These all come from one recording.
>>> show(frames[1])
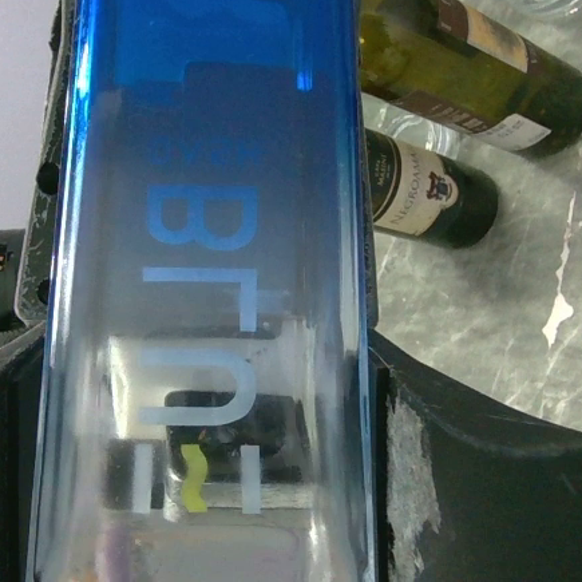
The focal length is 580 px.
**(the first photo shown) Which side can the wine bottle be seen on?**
right

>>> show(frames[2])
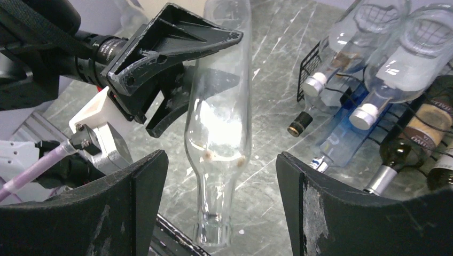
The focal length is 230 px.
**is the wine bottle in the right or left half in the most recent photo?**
right

